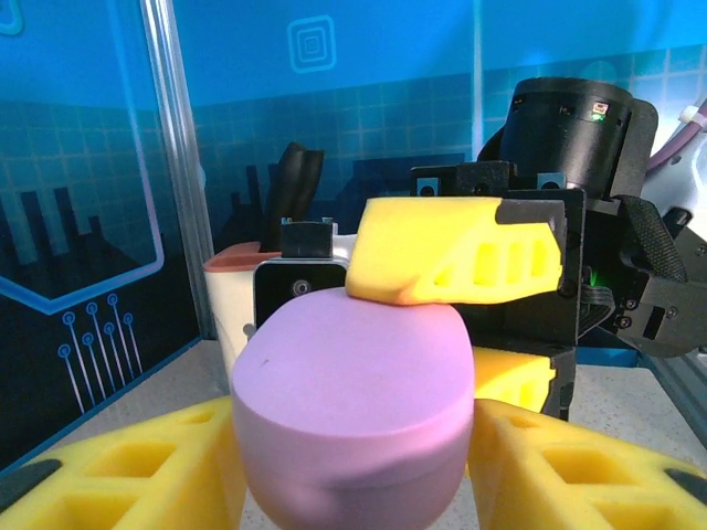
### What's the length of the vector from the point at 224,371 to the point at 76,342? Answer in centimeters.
20.5 centimeters

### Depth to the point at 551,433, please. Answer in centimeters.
7.1 centimeters

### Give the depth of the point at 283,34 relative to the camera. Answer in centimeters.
66.6 centimeters

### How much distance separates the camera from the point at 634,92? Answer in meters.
0.557 meters

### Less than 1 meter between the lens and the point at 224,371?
yes

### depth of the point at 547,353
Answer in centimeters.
12.9 centimeters

